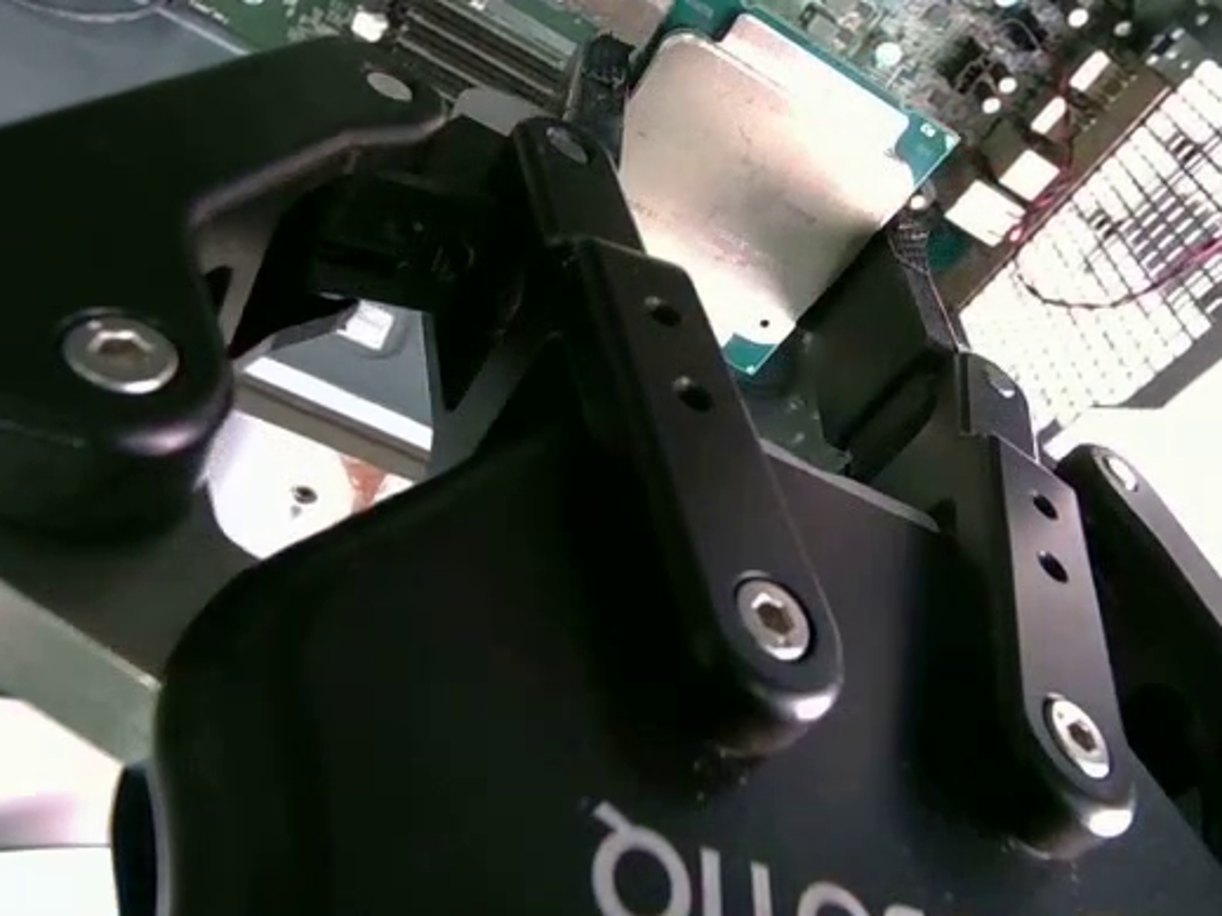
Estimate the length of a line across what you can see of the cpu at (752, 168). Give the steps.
Real size ≈ 4.6 cm
Opposite edges: (646, 73), (851, 257)
Size in pixels = √((851 − 646)² + (257 − 73)²) = 275 px
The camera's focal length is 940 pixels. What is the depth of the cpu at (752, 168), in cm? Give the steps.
Depth = focal length × real size / size in pixels = 940 × 4.6 / 275 = 15.7 cm
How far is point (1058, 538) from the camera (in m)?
0.099
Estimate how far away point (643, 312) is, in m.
0.090
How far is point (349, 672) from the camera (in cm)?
5.9
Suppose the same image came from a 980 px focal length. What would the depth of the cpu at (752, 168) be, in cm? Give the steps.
Depth = focal length × real size / size in pixels = 980 × 4.6 / 275 = 16.4 cm
